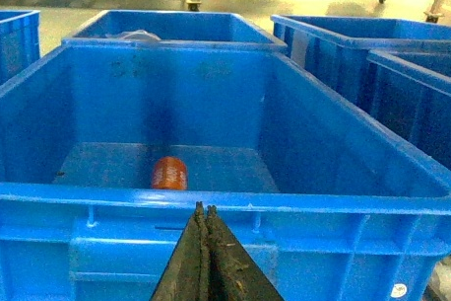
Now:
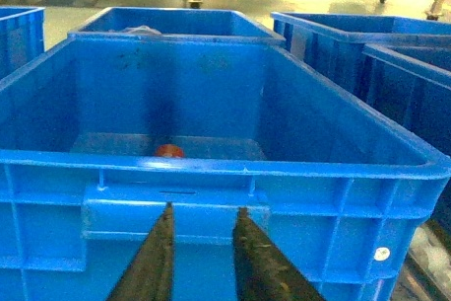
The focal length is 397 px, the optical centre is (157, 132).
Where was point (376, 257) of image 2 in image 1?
[392, 294]
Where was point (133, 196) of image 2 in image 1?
[126, 234]
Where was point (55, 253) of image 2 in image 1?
[42, 291]
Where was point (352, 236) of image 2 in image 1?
[366, 272]
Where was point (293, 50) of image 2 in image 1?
[294, 55]
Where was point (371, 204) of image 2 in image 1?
[388, 239]
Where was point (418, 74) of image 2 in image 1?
[426, 83]
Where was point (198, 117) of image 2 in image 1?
[197, 126]
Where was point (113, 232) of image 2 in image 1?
[104, 273]
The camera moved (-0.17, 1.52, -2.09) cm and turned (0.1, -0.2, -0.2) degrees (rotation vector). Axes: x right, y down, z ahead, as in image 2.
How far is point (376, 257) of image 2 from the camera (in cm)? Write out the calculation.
Match in image 1: (392, 294)
Lens distortion: small
With the camera's turn undone = (392, 294) rotated by (-0.1, 0.2, 0.2) degrees = (393, 296)
Shift in y = 296 - 257 = 39 px
Pixels from centre = 296 - 132 = 164 px
Depth = (focal length · move down - pixels from centre · move ahead) / shift = (397 · 1.52 - 164 · (-2.09)) / 39 = (603.44 - (-342.76)) / 39 = 946.2 / 39 = 24.3 cm
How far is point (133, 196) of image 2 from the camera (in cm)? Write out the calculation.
Match in image 1: (126, 234)
Lens distortion: small
With the camera's turn undone = (126, 234) rotated by (-0.1, 0.2, 0.2) degrees = (127, 235)
Shift in y = 235 - 196 = 39 px
Pixels from centre = 235 - 132 = 103 px
Depth = (focal length · move down - pixels from centre · move ahead) / shift = (397 · 1.52 - 103 · (-2.09)) / 39 = (603.44 - (-215.27)) / 39 = 818.71 / 39 = 21.0 cm
